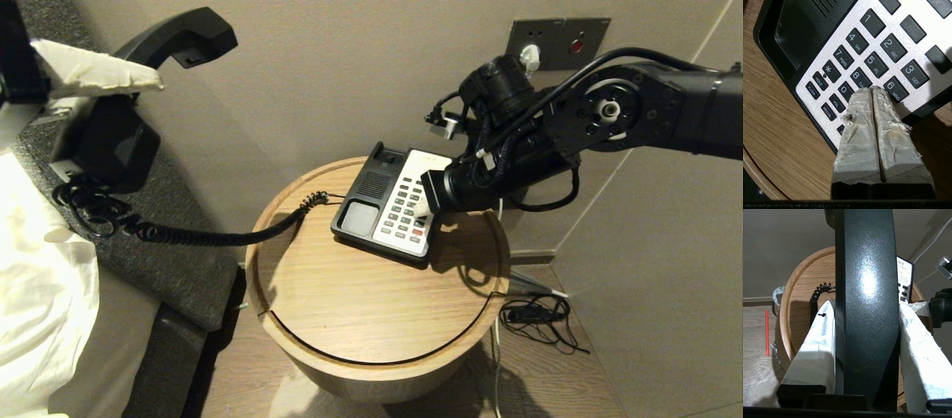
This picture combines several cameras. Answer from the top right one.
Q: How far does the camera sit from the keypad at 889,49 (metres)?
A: 0.107 m.
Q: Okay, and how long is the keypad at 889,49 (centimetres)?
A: 1.4 cm.
